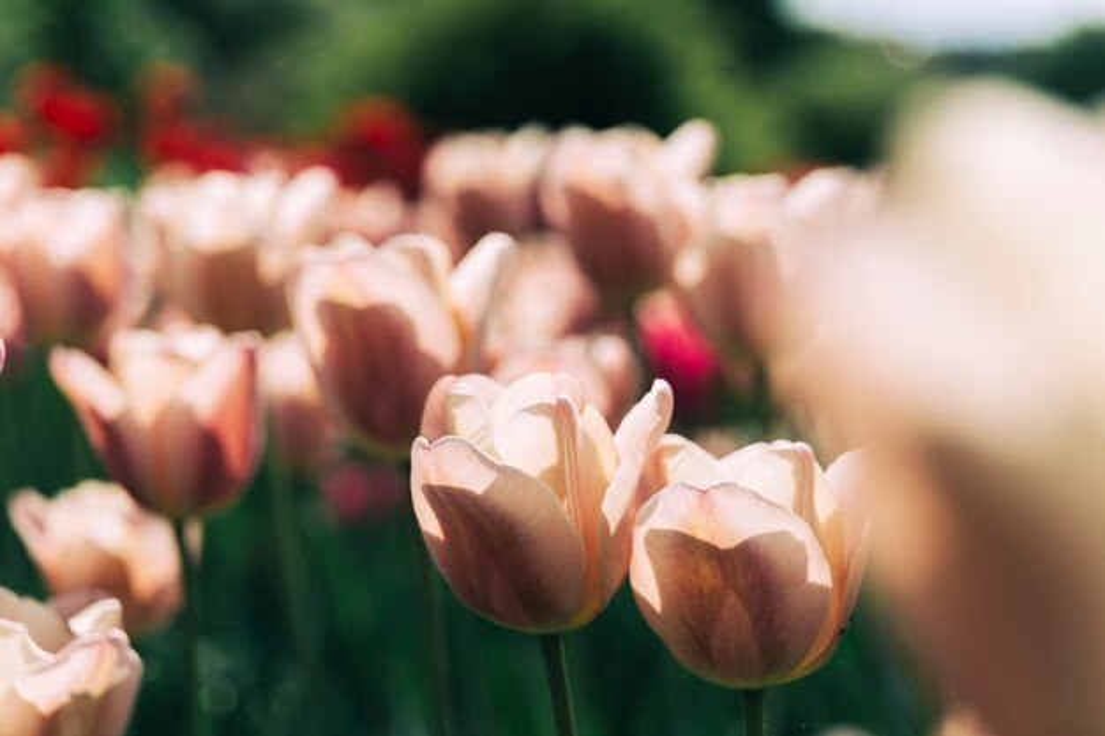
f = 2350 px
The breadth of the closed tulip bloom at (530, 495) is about 2.4 inches.
